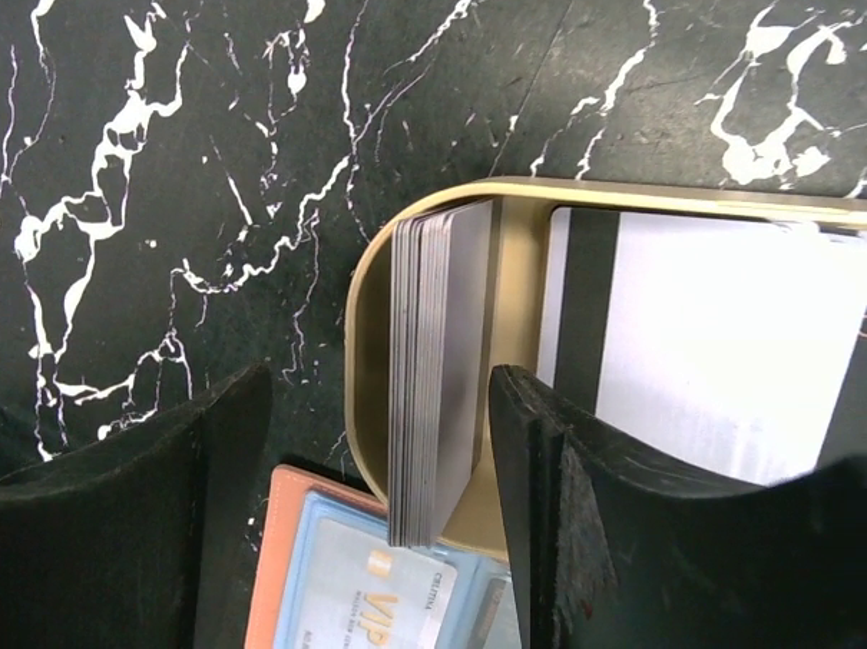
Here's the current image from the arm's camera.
> Direction to move the card holder @ column 272, row 563 so it's aligned with the gripper (right/left, image frame)?
Right.
> Would a straight-line move of 2 inches from the gripper's fingertips be enough to reach the pale blue card @ column 366, row 592? True or false?
False.
